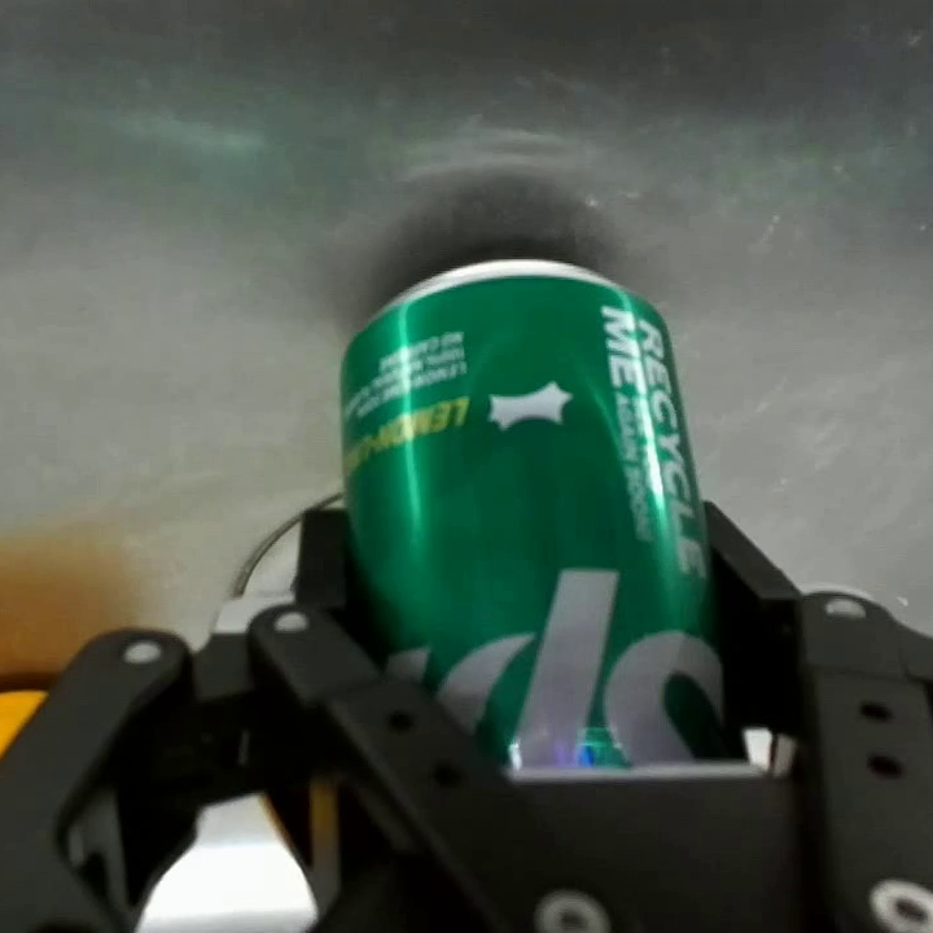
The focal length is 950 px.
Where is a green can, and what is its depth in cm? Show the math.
Position in the image: (518, 468)
Endpoints: (353, 542), (699, 496)
Span in pixels = √((699 - 353)² + (542 - 496)²) = 349 px
Physical span ≈ 5.2 cm
Depth = focal length · physical span / span in pixels = 950 · 5.2 / 349 = 14.2 cm
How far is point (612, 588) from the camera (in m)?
0.126
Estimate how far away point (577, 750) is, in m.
0.119
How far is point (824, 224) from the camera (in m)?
0.163
